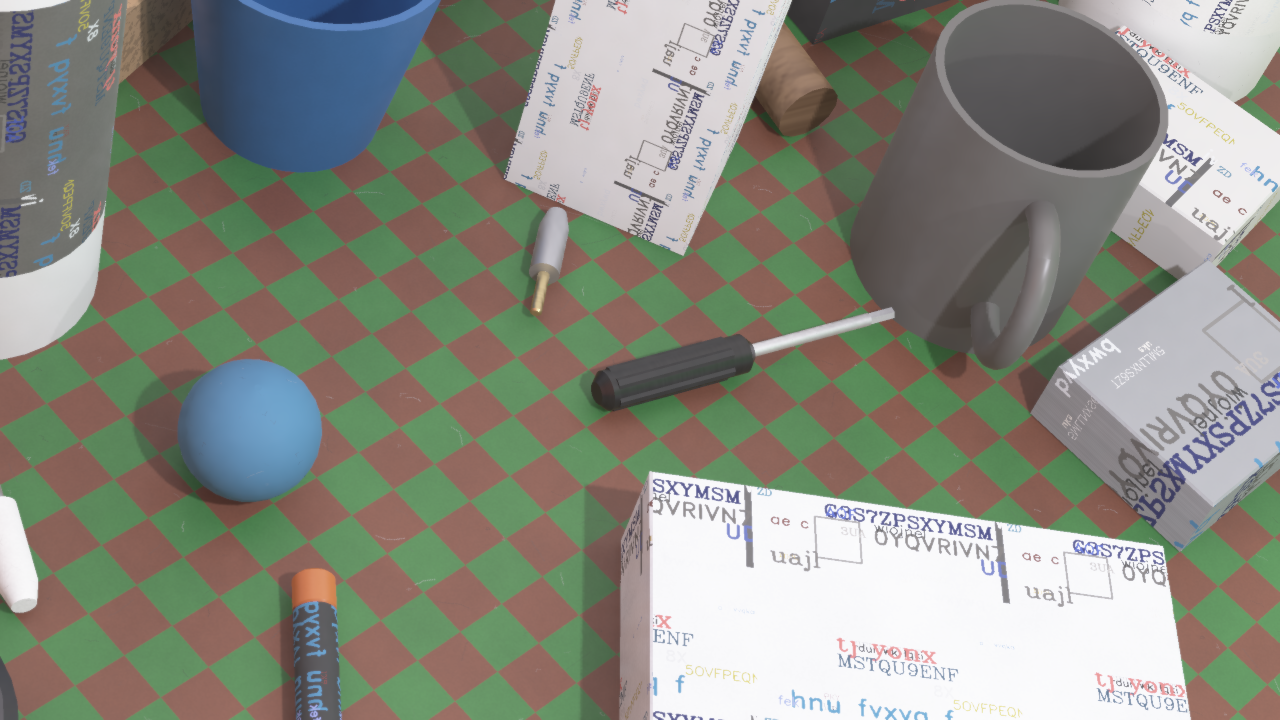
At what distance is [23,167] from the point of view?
686 mm

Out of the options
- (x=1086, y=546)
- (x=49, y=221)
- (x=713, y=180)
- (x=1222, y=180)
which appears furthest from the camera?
(x=1222, y=180)

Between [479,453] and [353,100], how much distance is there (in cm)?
12.5

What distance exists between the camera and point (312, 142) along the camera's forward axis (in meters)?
0.813

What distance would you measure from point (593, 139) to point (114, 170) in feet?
0.523

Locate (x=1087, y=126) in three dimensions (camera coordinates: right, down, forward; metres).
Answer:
(0.157, -0.082, 0.853)

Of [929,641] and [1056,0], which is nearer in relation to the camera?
[929,641]

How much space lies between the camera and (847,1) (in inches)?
36.16

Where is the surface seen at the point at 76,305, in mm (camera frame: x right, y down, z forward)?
(-175, -17, 759)

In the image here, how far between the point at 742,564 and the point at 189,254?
214mm

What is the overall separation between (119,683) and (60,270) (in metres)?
0.129

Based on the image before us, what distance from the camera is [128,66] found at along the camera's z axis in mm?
831

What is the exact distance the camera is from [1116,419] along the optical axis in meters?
0.810

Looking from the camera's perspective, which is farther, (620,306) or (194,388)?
(620,306)

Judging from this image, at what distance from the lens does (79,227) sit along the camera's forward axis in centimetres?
72.7

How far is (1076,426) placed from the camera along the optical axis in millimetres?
826

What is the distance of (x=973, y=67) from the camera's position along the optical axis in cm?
84.8

